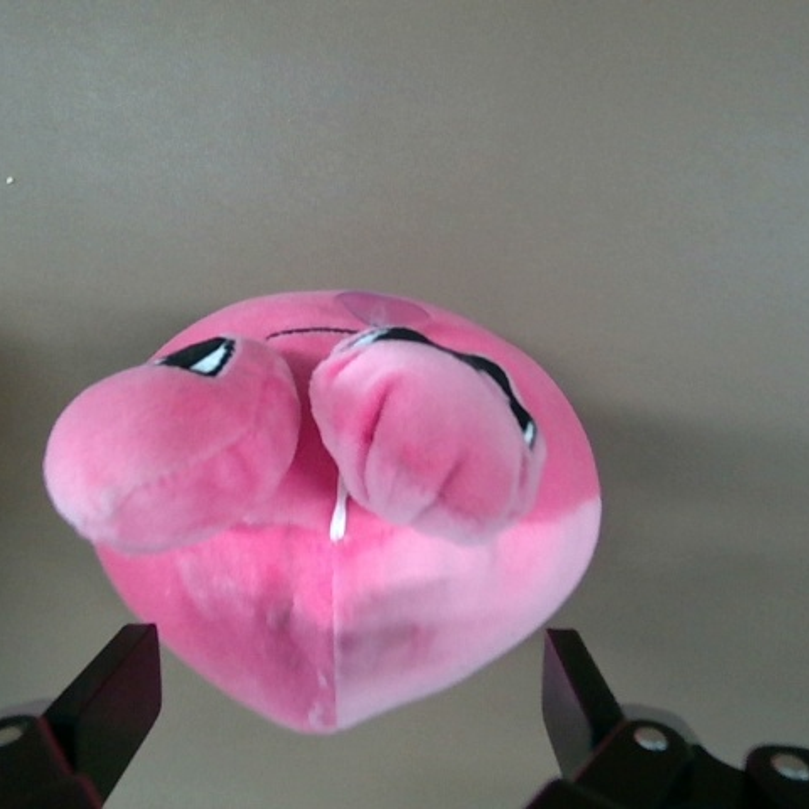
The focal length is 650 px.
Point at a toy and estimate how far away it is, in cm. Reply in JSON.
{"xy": [366, 543], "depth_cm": 16.5}
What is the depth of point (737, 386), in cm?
30.0
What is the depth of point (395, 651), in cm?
18.3
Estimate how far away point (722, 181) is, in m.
0.28
